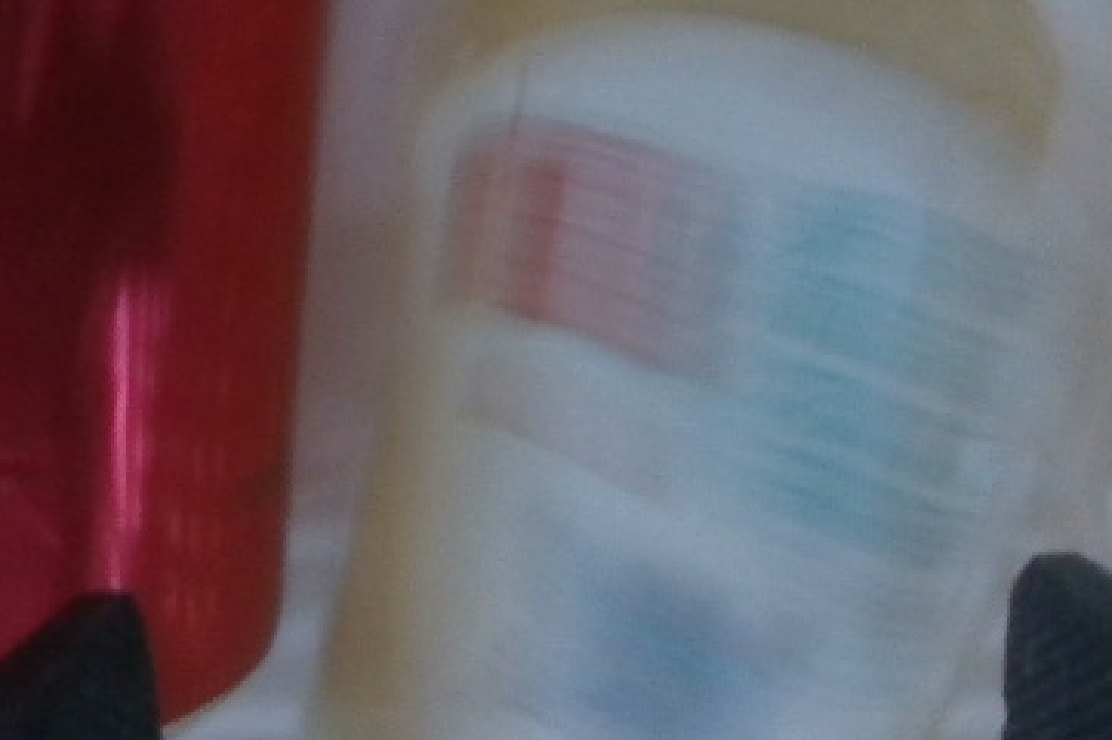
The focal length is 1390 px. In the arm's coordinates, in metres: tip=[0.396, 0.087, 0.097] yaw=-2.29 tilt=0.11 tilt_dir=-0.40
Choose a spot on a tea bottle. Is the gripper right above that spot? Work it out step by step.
Tea bottle: at (700, 386)
Where the gripper would land: (596, 425)
Offset right in the picture: about 0.014 m
Offset up in the picture: about 0.005 m
Picture right, in the arm's axes = (cos(yaw), sin(yaw)) = (cos(-2.29), sin(-2.29)) = (-0.659, -0.752)
Picture up, in the arm's axes = (-sin(yaw), cos(yaw)) = (0.752, -0.659)
Move = offset right * picture right + offset up * picture up = 0.014 * (-0.659, -0.752) + 0.005 * (0.752, -0.659) = (-0.005, -0.014) m
New position = tip + move = (0.396, 0.087) + (-0.005, -0.014) = (0.391, 0.073) m
Distance to move = sqrt((-0.005)^2 + (-0.014)^2) = 0.015 m
Lined up (within 0.02 m)? 0.015 < 0.02, so yes
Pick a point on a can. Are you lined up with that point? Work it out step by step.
Can: at (26, 235)
Where the gripper would land: (596, 425)
Offset right in the picture: about -0.064 m
Offset up in the picture: about 0.032 m
Picture right, in the arm's axes = (cos(yaw), sin(yaw)) = (cos(-2.29), sin(-2.29)) = (-0.659, -0.752)
Picture up, in the arm's axes = (-sin(yaw), cos(yaw)) = (0.752, -0.659)
Move = offset right * picture right + offset up * picture up = -0.064 * (-0.659, -0.752) + 0.032 * (0.752, -0.659) = (0.066, 0.027) m
New position = tip + move = (0.396, 0.087) + (0.066, 0.027) = (0.462, 0.114) m
Distance to move = sqrt(0.066^2 + 0.027^2) = 0.071 m
Lined up (within 0.02 m)? 0.071 >= 0.02, so no
